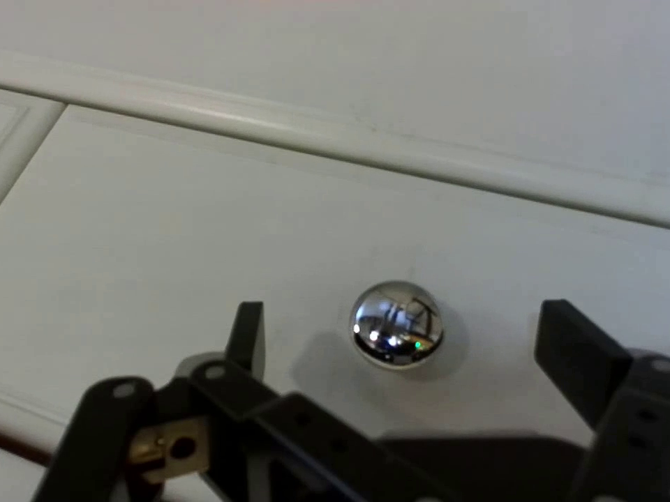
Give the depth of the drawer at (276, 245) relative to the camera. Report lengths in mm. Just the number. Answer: 203
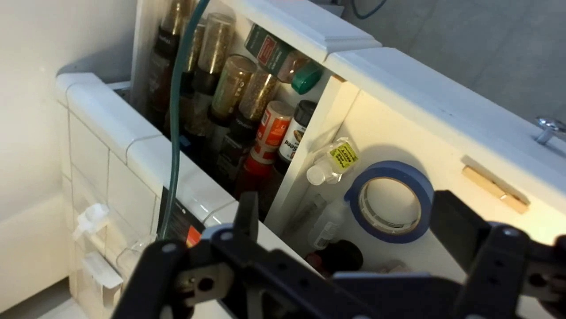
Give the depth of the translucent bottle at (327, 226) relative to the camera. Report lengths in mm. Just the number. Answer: 474
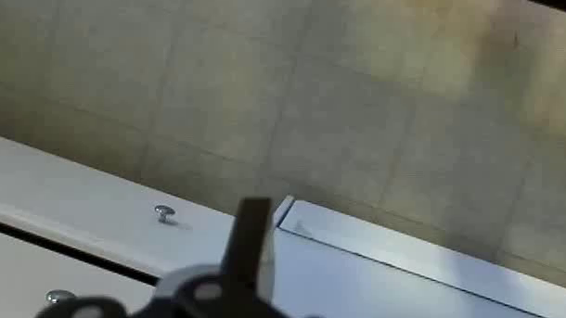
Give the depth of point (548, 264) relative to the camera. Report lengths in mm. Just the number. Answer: 1197
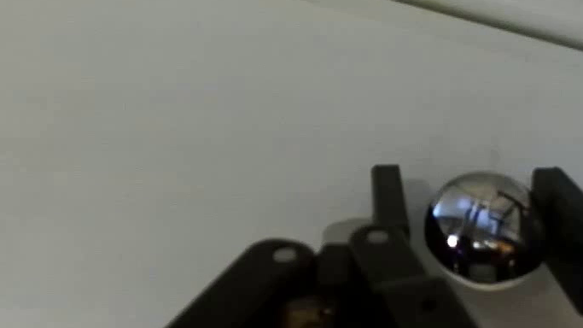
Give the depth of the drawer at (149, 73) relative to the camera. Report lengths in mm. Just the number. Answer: 197
